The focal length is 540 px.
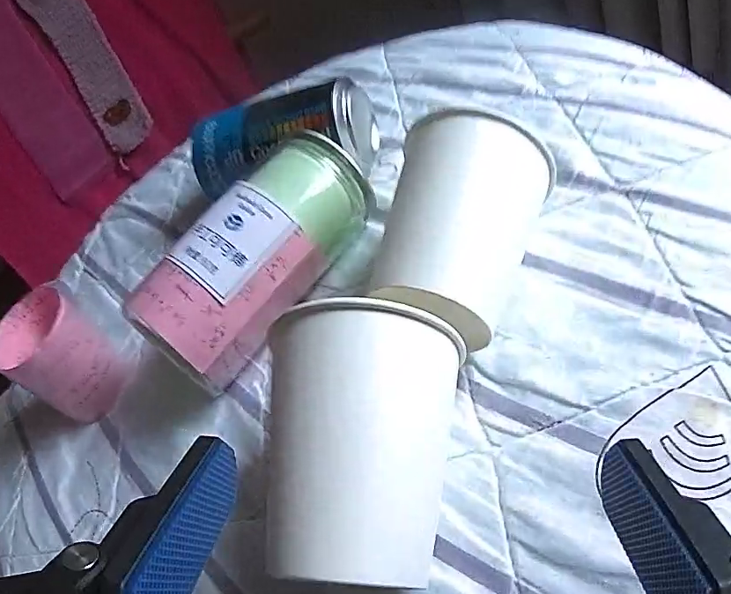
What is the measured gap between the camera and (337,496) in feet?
0.491

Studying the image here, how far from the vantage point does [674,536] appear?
0.074 meters

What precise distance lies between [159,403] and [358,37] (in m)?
1.327

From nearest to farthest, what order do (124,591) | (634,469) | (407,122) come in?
(124,591) → (634,469) → (407,122)

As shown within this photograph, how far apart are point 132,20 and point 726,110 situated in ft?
3.385

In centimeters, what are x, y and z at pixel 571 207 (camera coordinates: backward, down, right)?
(-25.3, -4.5, 10.1)

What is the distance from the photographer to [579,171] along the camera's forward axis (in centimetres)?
26.7

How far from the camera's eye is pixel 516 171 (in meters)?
0.214

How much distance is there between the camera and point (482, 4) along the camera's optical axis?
3.470 ft

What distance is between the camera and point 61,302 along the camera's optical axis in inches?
10.76

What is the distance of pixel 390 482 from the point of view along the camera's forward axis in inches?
5.98

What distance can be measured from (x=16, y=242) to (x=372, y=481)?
1.162m

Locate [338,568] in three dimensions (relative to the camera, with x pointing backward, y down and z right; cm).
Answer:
(-14.0, 7.6, -0.9)

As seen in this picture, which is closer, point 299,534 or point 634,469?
point 634,469

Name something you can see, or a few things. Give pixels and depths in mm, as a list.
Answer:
- jar [260, 264]: 250 mm

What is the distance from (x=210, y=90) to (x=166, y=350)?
3.138 feet

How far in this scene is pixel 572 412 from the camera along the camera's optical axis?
0.620 feet

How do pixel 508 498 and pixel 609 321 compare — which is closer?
pixel 508 498
